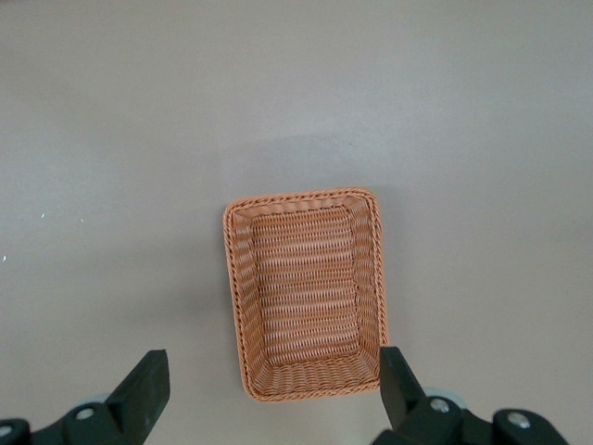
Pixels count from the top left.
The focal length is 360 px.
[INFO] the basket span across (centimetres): 24.3
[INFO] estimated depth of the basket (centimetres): 62.5
